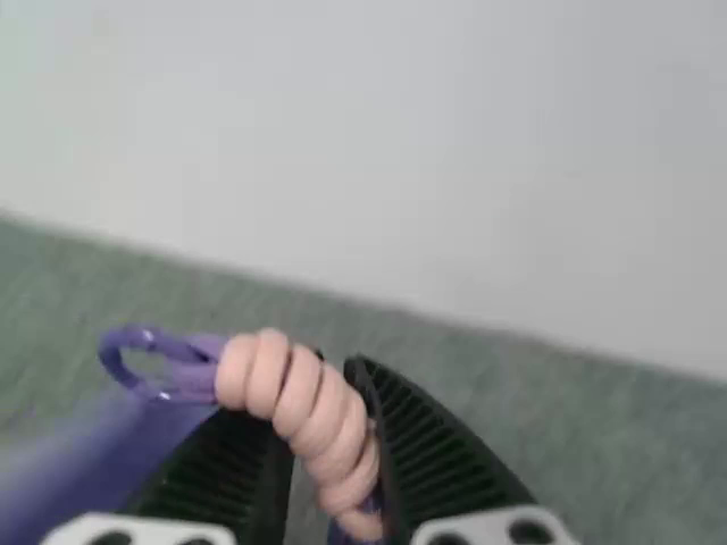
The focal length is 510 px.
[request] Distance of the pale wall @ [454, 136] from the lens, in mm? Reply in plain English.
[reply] The camera sees the pale wall @ [454, 136] at a depth of 297 mm.
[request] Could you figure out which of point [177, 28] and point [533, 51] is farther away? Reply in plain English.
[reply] In terms of distance to the camera, between point [177, 28] and point [533, 51] the larger belongs to point [177, 28].
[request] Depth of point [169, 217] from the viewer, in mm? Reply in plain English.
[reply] Looking through the camera, point [169, 217] is about 381 mm away.
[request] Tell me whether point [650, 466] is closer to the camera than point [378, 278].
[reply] Yes.
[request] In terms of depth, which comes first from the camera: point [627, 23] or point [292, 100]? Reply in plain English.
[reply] In the depth comparison of point [627, 23] and point [292, 100], the closer one is point [627, 23].
